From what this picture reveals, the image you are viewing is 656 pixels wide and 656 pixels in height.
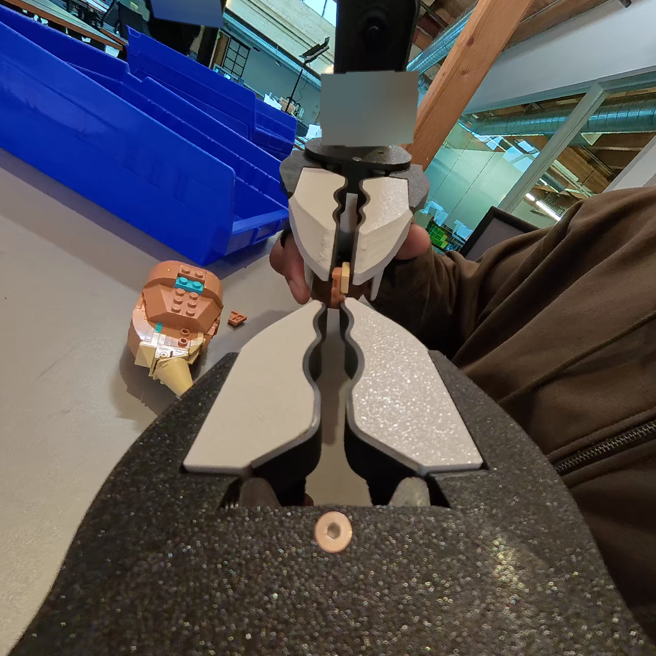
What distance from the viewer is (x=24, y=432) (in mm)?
136

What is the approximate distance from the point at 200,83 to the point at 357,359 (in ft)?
2.338

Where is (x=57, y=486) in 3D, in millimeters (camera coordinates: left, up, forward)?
(109, -64, 127)

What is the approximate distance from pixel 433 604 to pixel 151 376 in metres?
0.188

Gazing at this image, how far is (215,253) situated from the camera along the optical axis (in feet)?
1.007

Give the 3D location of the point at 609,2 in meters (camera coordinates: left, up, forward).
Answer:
(-2.426, 2.813, 2.506)

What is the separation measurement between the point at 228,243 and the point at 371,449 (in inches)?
10.40

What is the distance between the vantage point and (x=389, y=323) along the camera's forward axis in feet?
0.355

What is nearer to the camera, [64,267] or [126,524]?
[126,524]

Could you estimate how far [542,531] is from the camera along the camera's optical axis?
53mm

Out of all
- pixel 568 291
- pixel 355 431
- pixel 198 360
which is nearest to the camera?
pixel 355 431

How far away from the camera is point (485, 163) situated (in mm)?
3602

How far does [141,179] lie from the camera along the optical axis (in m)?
0.273

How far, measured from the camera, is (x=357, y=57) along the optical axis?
0.574 ft

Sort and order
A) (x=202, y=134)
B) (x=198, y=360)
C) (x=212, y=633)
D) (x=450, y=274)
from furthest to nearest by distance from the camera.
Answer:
1. (x=202, y=134)
2. (x=450, y=274)
3. (x=198, y=360)
4. (x=212, y=633)

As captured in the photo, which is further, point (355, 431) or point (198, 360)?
point (198, 360)

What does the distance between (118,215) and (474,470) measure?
0.365 metres

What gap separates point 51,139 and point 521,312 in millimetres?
467

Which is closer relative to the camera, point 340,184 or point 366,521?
point 366,521

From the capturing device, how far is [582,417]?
0.211m

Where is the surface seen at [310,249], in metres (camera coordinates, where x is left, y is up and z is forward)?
(0.008, 0.036, 0.137)

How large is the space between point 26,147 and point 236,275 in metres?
0.215

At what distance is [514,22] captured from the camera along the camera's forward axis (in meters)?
1.288
